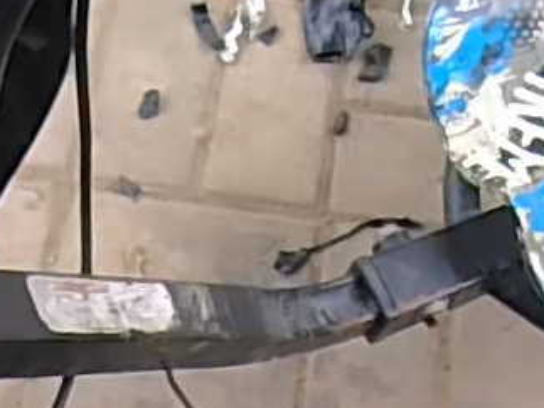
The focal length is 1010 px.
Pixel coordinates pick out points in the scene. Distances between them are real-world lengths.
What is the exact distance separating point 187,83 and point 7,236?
186mm

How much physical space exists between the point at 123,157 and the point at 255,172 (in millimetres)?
102

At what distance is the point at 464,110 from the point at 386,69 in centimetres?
21.9

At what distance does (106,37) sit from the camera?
816 millimetres

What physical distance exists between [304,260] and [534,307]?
0.218m

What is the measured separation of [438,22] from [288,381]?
26.7cm

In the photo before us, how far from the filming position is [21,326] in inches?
13.82

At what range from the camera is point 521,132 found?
0.597m

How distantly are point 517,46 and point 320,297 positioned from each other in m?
0.211

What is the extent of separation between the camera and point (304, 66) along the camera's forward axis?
811 millimetres

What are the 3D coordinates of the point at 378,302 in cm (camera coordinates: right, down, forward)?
(5.7, 5.3, 54.5)

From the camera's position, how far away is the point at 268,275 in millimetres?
736

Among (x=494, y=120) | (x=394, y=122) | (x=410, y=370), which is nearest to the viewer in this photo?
(x=494, y=120)

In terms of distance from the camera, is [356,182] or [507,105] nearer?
[507,105]

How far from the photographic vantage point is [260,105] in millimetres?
795

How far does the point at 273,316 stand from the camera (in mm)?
500

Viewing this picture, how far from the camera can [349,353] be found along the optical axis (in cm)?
71.7

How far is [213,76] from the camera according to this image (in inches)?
31.70

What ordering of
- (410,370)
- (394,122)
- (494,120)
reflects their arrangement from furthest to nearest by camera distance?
(394,122), (410,370), (494,120)

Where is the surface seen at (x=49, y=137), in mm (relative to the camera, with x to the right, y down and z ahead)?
(-169, -51, 769)

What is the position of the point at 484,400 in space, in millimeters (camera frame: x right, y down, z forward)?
(147, 136, 701)

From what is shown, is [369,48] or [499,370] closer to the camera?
[499,370]
